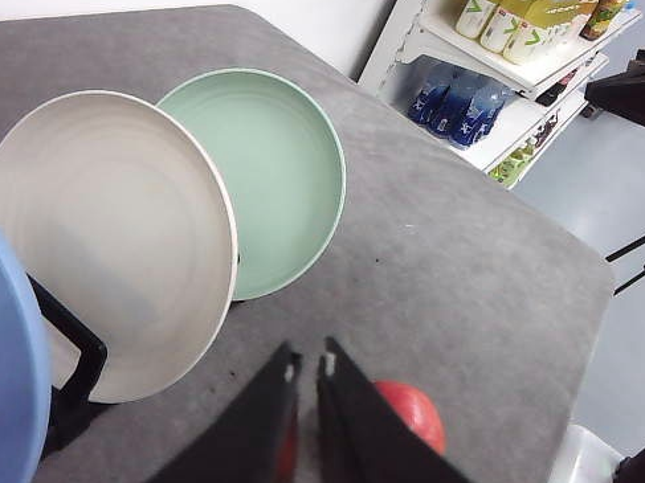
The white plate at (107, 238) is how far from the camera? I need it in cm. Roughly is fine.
42

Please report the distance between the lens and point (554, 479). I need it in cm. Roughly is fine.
55

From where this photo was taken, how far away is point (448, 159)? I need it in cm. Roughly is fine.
97

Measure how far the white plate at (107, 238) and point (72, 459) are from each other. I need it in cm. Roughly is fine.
15

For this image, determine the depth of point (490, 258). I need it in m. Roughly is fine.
0.79

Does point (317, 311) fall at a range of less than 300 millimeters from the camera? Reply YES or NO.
NO

